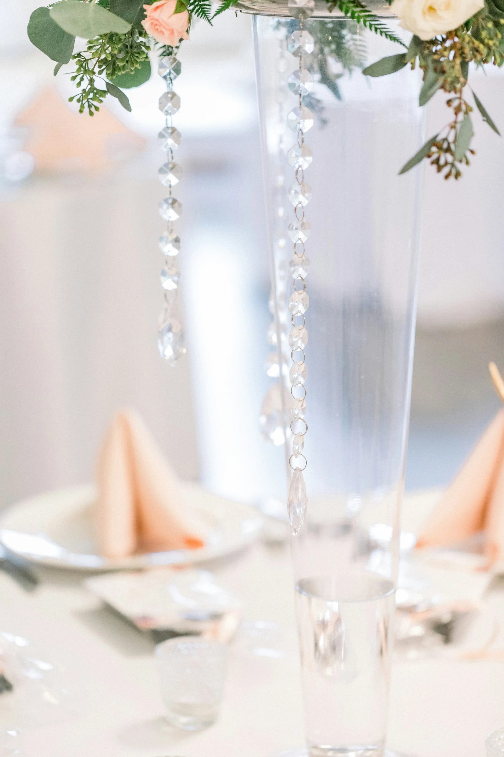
Is the distance from the camera to the eucalyptus leaf at x=50, y=36 greater than the distance to the folded peach napkin at x=138, y=494?
Answer: no
Is the distance from the camera to the point at x=454, y=606 greater than the distance to the faceted crystal bead at x=297, y=501?
Answer: yes
How far from the camera would you say the glass votive holder at x=192, y=680 is? Use cm.
Answer: 111.1
